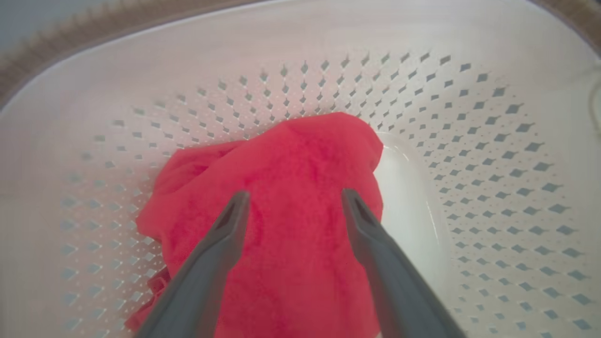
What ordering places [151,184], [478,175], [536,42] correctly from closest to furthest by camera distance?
[536,42] → [478,175] → [151,184]

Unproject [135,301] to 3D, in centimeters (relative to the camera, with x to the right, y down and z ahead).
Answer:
(-13.0, 9.4, 17.0)

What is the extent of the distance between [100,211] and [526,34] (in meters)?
0.284

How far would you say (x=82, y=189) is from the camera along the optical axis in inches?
5.58

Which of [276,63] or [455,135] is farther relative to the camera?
[455,135]

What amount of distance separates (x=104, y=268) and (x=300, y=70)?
0.196 m

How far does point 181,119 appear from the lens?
6.98 inches

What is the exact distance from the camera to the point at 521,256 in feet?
0.476

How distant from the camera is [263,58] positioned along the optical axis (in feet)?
0.466

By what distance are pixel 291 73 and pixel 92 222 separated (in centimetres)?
17.2

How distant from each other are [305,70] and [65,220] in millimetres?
181

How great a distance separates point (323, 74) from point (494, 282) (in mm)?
198

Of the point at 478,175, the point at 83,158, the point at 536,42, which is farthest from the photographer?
the point at 478,175

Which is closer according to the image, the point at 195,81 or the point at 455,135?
the point at 195,81

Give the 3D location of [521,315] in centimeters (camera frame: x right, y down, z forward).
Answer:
(14.2, 8.7, 13.8)

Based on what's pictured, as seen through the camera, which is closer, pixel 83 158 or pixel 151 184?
pixel 83 158

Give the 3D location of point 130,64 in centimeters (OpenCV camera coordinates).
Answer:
(-9.3, -6.4, 11.8)

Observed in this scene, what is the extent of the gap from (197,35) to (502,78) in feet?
0.586

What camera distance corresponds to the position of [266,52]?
0.137m

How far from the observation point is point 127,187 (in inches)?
7.05

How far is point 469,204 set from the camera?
0.181 metres

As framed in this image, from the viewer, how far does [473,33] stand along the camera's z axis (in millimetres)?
127

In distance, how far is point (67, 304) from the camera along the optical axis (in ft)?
0.398
